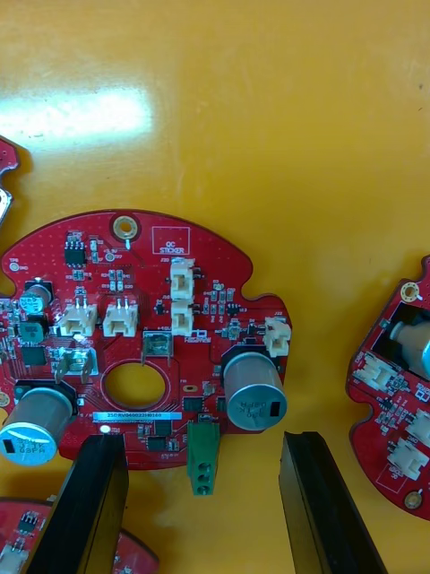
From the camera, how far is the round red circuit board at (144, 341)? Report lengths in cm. About 10.1 centimetres.
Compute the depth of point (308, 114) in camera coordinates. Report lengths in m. Roughly 0.098 metres from the viewpoint.
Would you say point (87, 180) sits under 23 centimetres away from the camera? Yes.
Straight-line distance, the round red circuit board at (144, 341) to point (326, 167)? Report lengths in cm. ~7.2 centimetres
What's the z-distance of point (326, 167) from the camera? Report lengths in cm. 10.1 centimetres, roughly.
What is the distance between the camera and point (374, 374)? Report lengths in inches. Close to 3.9 inches.
